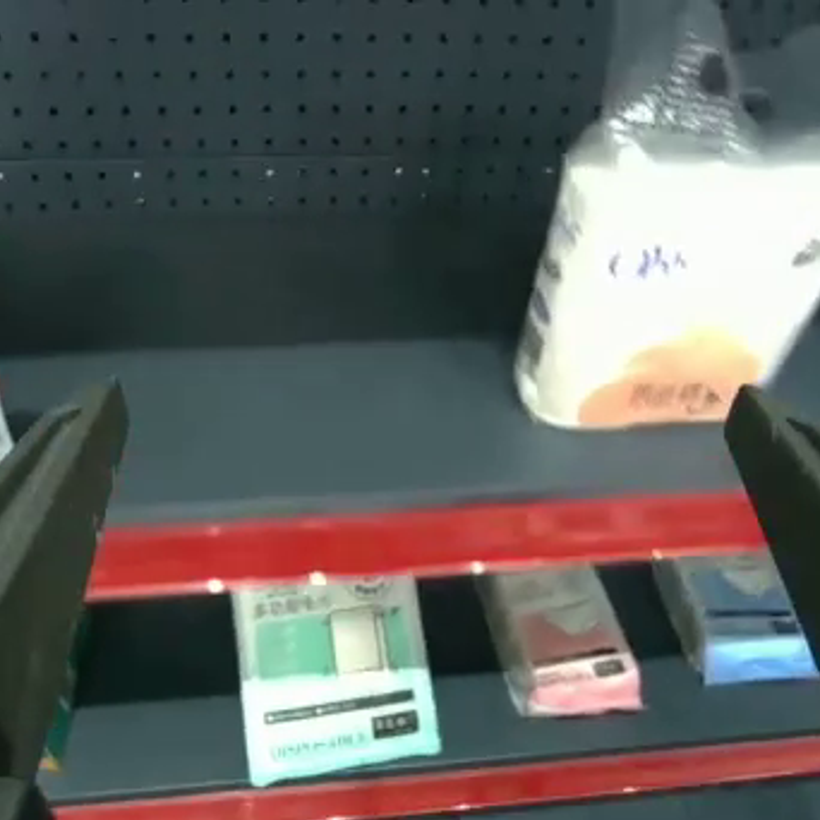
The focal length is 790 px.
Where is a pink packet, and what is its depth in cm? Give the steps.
Location: (562, 648)
Edge pixels: (502, 660), (617, 626)
Span in pixels = √((617 - 502)² + (660 - 626)²) = 120 px
Actual span ≈ 12.2 cm
Distance from the camera = focal length × actual span / span in pixels = 790 × 12.2 / 120 = 80.3 cm
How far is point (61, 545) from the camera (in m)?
0.100
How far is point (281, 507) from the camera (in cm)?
43.6
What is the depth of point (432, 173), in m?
0.623
